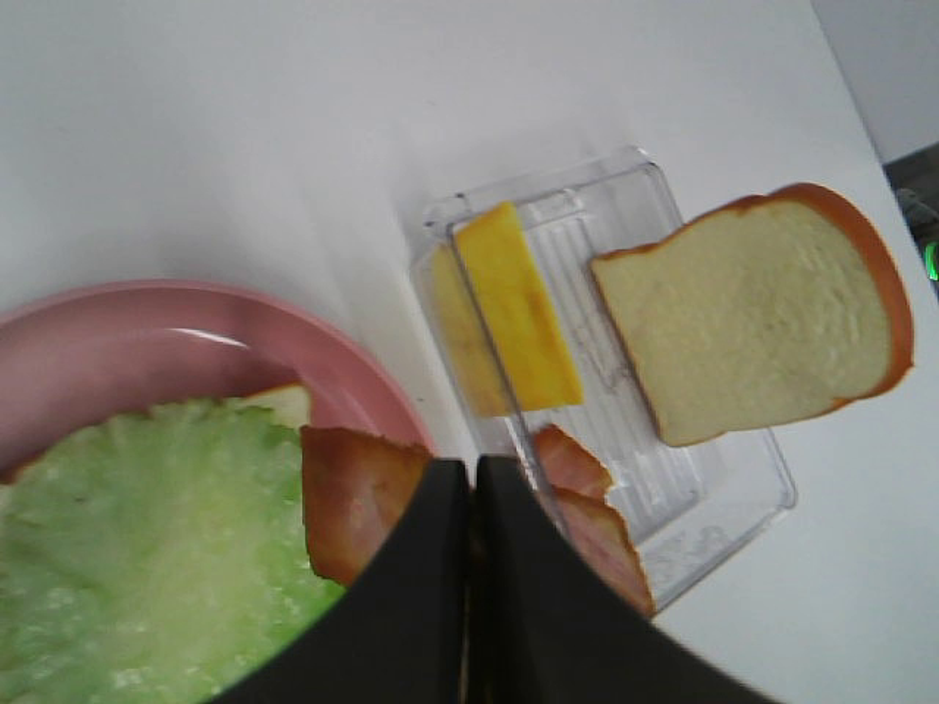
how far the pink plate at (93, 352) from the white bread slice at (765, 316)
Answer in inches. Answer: 10.7
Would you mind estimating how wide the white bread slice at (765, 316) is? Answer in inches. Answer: 5.3
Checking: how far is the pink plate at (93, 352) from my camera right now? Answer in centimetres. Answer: 26.5
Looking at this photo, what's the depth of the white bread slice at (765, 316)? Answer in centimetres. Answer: 31.9
